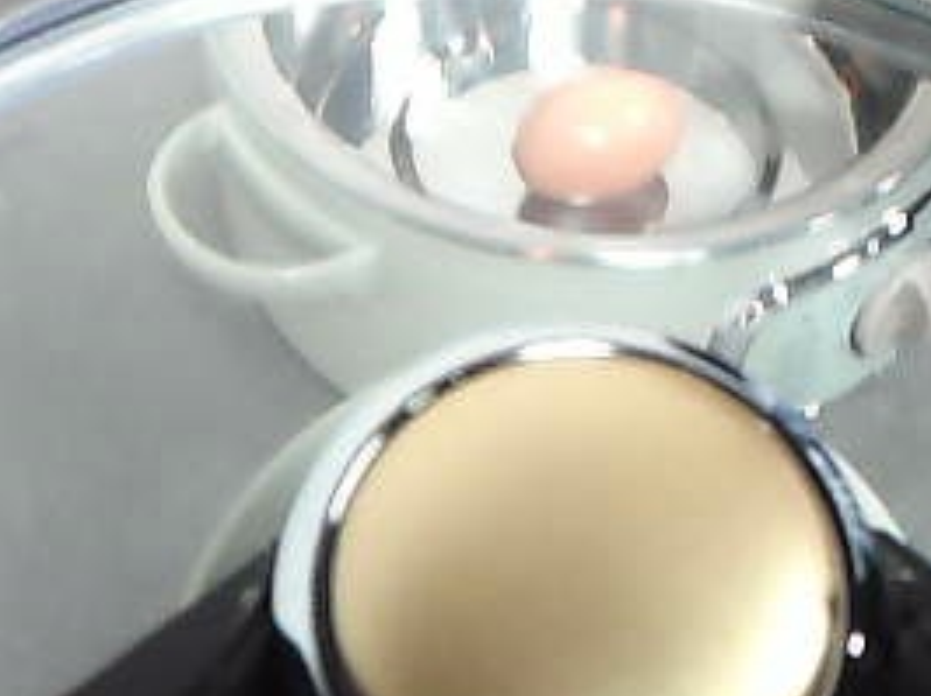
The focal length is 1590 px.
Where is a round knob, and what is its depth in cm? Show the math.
Location: (589, 571)
Edges: (330, 601), (845, 601)
Size in pixels = 845 - 330 = 515 px
Actual size ≈ 3.4 cm
Distance = focal length · actual size / size in pixels = 1590 · 3.4 / 515 = 10.5 cm
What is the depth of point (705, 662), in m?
0.103
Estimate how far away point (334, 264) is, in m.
0.369
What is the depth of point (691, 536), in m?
0.108
